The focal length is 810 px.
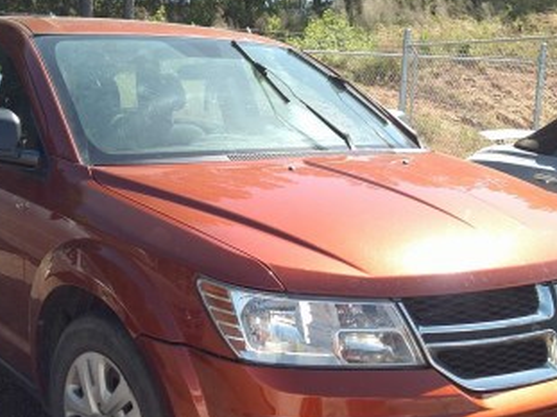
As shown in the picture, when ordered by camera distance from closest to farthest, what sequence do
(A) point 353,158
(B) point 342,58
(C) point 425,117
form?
(A) point 353,158 → (C) point 425,117 → (B) point 342,58

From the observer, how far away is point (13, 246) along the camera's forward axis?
3168 millimetres

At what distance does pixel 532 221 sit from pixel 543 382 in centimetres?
62

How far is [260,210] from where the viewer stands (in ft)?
8.32

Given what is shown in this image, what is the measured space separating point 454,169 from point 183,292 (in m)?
1.53

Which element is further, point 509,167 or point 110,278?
point 509,167

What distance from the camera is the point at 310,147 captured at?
3.43 metres

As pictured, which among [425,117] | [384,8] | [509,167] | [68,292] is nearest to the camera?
[68,292]

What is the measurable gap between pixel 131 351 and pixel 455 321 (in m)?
0.97

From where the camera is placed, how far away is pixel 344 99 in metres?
4.06

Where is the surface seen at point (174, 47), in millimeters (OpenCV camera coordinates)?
(-469, -720, 3722)

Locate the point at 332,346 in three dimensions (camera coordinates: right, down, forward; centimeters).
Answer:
(14, 37, 215)

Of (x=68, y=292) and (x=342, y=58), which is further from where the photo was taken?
(x=342, y=58)

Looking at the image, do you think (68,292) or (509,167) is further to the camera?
(509,167)

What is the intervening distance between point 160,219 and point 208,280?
0.34 m

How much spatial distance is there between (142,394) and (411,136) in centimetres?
212

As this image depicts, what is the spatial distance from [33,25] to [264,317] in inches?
82.0

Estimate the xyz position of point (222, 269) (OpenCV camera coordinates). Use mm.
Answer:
(-155, 171, 2245)

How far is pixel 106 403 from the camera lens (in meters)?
2.61

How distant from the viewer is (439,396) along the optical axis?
2.12 metres

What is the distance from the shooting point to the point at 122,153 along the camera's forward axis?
9.96ft

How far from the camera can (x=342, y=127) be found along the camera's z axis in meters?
3.72

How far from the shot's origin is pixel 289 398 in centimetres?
209
